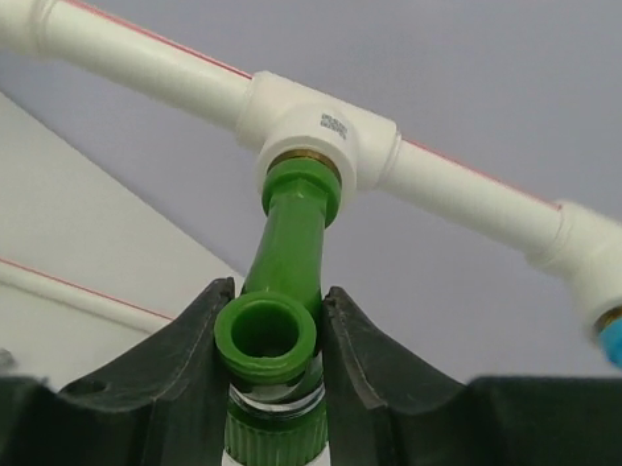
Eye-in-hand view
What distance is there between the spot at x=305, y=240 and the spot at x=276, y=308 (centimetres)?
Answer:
3.6
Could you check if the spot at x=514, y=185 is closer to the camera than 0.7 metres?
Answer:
Yes.
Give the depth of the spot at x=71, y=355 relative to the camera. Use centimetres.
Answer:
52.0
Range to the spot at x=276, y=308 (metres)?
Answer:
0.120
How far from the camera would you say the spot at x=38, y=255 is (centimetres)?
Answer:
60.2
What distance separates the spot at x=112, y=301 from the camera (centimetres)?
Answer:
58.0
